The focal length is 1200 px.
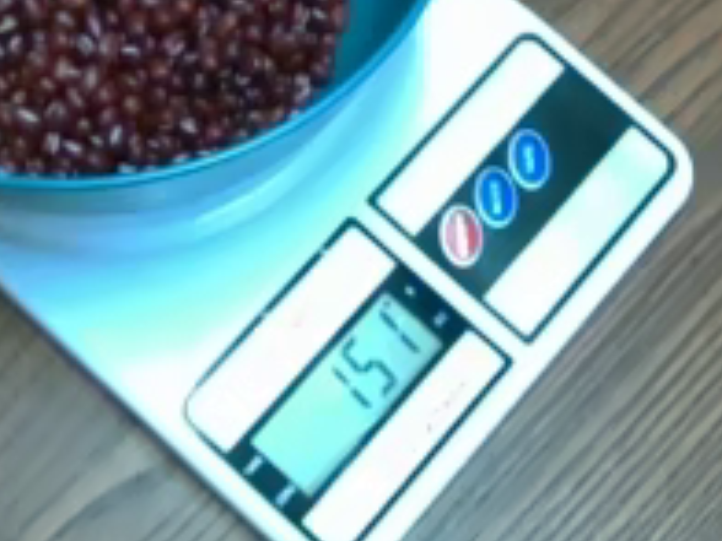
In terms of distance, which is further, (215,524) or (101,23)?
(215,524)

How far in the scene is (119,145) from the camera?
11.06 inches

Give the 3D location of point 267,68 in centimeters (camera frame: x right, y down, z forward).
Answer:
(-2.4, -5.0, 29.2)

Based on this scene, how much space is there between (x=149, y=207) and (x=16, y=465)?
8.9 cm

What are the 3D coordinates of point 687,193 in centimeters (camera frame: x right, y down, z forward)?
(8.7, -2.1, 32.8)

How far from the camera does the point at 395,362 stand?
0.998ft

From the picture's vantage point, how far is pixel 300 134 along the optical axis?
0.787 feet

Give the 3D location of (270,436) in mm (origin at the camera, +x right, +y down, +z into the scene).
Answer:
(-23, 41, 295)

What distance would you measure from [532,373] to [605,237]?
4.2 cm

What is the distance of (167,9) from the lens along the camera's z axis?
28.7 cm

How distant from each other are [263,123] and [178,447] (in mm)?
82

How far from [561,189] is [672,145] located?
0.113 feet

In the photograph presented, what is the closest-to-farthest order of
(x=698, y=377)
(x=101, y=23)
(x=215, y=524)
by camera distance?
(x=101, y=23) → (x=215, y=524) → (x=698, y=377)

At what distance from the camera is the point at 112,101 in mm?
283

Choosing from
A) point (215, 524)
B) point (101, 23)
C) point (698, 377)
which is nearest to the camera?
point (101, 23)

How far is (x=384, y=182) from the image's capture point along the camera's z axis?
12.33 inches

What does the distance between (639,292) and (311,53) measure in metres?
0.113

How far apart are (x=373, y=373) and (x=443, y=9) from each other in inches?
4.03

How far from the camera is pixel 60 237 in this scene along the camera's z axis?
284 mm

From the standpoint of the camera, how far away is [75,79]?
0.281 metres

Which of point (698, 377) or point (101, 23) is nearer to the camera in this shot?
point (101, 23)

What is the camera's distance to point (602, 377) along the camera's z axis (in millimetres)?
325

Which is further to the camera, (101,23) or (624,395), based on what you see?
(624,395)
